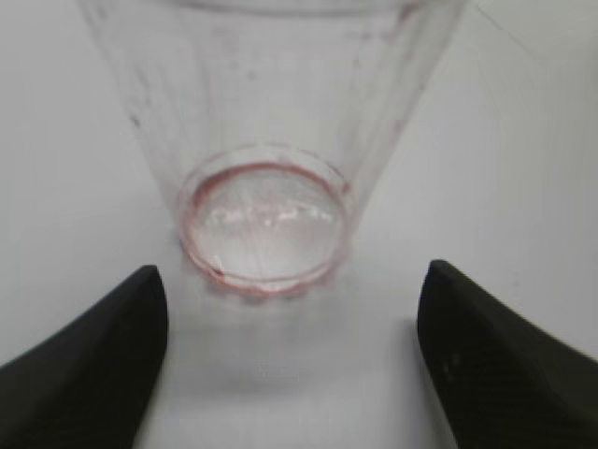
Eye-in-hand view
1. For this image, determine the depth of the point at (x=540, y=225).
approximately 0.145 m
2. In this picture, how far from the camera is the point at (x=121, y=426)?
approximately 0.093 m
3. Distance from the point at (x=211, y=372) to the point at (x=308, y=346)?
approximately 0.026 m
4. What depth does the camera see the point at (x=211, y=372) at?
approximately 0.116 m
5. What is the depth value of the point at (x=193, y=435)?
approximately 0.107 m
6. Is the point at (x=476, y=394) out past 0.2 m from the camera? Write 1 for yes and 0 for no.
0
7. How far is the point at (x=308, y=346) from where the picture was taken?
approximately 0.121 m
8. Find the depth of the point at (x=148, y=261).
approximately 0.135 m
